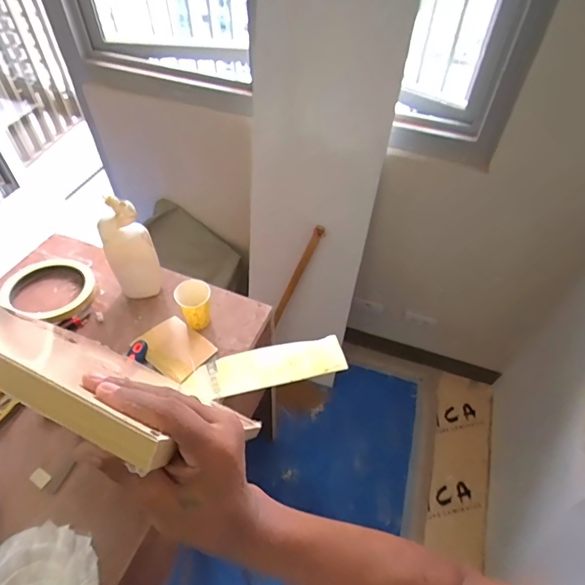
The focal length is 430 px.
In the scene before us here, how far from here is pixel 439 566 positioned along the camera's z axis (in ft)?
1.233

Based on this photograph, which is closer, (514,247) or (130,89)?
(514,247)

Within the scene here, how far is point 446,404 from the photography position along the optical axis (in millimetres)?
1590

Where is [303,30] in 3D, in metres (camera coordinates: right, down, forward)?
(0.030, -0.739, 1.220)

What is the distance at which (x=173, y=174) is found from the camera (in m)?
1.590

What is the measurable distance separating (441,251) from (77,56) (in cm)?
123.2

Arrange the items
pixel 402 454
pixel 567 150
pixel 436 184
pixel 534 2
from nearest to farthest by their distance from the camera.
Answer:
1. pixel 567 150
2. pixel 534 2
3. pixel 436 184
4. pixel 402 454

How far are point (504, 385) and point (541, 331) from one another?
309 mm

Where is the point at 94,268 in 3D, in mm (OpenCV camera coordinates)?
(-469, -57, 1024)

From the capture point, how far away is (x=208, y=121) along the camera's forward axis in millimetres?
1446

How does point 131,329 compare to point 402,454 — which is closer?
point 131,329

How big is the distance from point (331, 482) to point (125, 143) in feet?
4.457

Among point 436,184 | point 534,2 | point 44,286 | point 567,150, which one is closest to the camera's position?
point 567,150

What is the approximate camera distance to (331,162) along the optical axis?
1248 millimetres

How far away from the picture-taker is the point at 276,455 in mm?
1459

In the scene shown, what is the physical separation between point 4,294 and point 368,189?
0.939 m

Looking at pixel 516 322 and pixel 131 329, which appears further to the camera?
pixel 516 322

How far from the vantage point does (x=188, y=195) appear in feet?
5.371

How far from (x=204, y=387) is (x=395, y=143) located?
76.7 cm

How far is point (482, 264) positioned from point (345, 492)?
2.807 feet

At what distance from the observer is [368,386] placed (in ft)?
5.358

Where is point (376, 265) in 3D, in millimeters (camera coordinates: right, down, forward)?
(283, -90, 1467)

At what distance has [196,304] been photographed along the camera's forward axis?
881 mm
